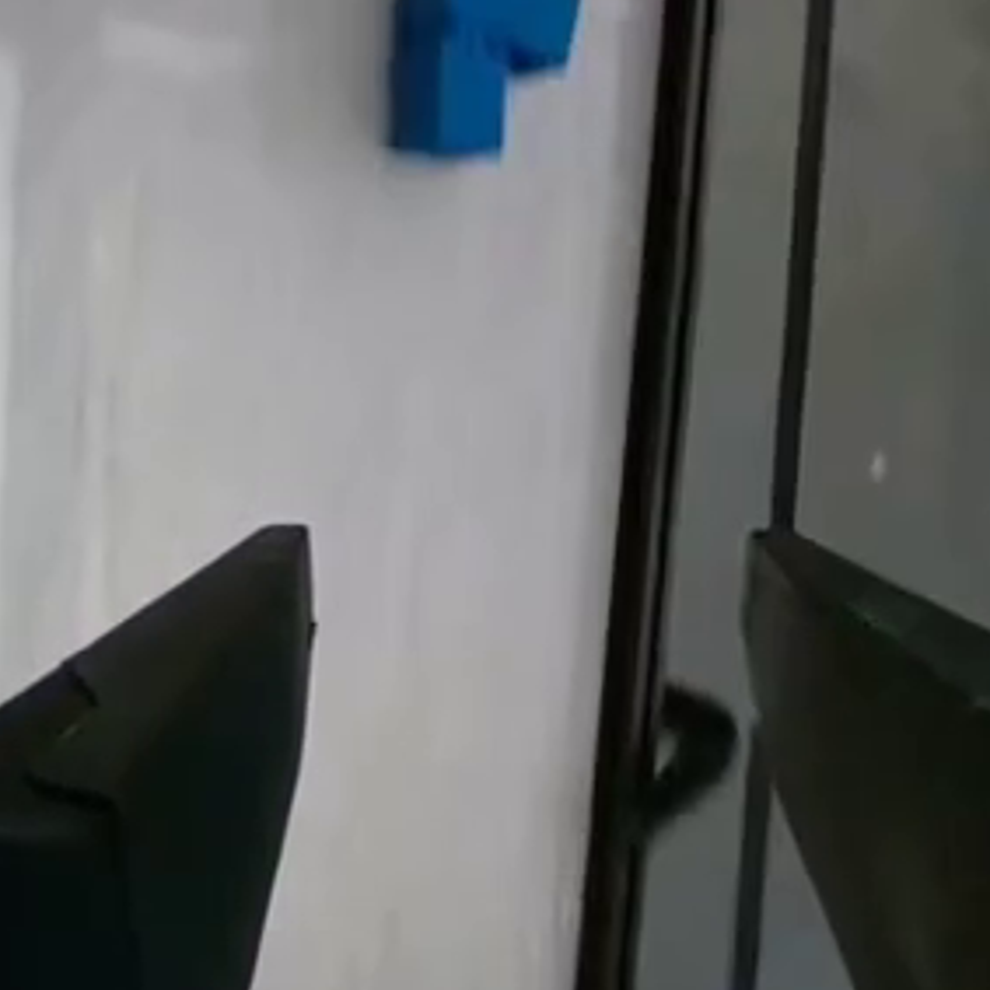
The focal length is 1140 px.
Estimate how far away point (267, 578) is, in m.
0.087
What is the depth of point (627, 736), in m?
0.521
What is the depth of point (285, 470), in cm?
42.0
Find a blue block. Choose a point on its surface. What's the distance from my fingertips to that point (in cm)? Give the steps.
Where the fingertips would meet: at (530, 576), depth ≈ 10.9 cm
Blue block: at (449, 75), depth ≈ 41.6 cm
Forward = object depth − fingertip depth = 41.6 − 10.9 = 30.7 cm
Right of the fingertips ≈ 0.0 cm
Down from the fingertips ≈ -13.2 cm
Total distance = √(forward² + right² + down²) = √(30.7² + 0.0² + (-13.2)²) = 33.4 cm
